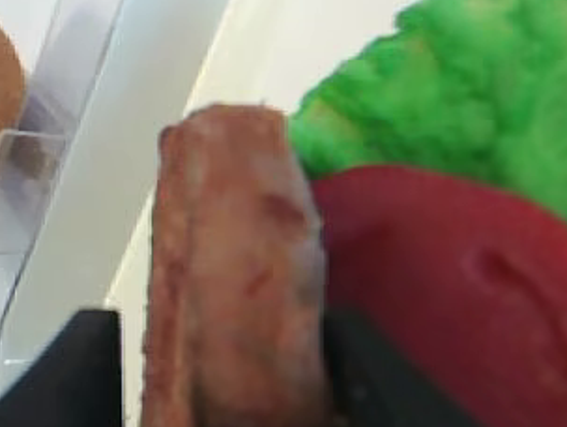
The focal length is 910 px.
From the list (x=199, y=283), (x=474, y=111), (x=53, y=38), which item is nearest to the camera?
(x=199, y=283)

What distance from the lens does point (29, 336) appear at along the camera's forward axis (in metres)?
0.253

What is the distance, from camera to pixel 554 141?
0.465 feet

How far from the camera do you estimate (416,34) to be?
0.158 meters

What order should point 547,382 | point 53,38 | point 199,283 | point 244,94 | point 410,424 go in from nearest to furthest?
point 410,424, point 199,283, point 547,382, point 244,94, point 53,38

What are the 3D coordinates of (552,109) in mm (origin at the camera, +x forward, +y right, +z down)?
(142, 41, -16)

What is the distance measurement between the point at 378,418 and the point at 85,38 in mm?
182

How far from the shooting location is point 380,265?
14.9cm

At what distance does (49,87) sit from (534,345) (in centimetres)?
17.8

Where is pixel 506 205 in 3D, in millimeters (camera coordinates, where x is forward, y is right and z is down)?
(138, 33, -1)

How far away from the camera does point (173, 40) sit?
232mm

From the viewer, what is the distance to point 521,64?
0.146 meters

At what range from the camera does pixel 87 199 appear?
0.243 m

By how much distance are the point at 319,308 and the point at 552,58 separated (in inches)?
2.32

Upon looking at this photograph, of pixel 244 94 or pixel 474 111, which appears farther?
pixel 244 94

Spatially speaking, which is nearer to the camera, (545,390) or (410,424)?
(410,424)

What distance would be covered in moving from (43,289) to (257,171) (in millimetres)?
148

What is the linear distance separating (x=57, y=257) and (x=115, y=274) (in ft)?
0.059

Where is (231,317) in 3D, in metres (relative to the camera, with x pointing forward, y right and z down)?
(0.107, -0.006, 0.012)

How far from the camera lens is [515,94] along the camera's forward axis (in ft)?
0.482

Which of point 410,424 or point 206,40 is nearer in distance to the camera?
point 410,424

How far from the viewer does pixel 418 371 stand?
10.1 centimetres
